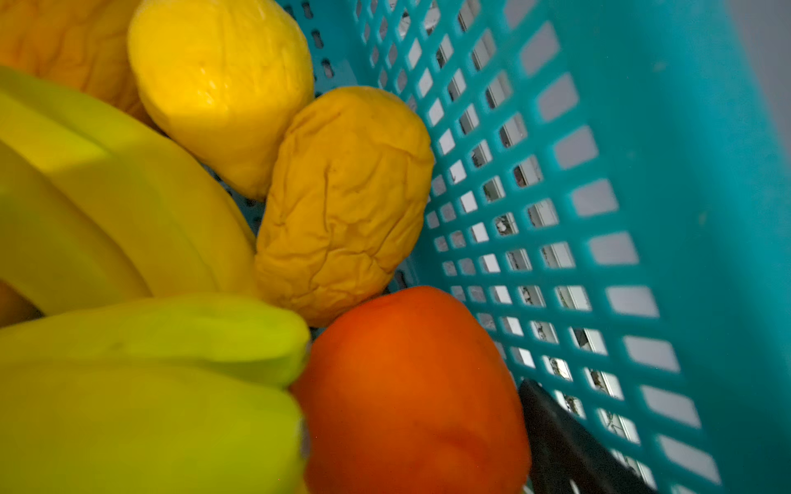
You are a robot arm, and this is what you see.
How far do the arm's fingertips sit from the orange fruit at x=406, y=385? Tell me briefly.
The gap from the gripper tips to the orange fruit at x=406, y=385 is around 3.3cm.
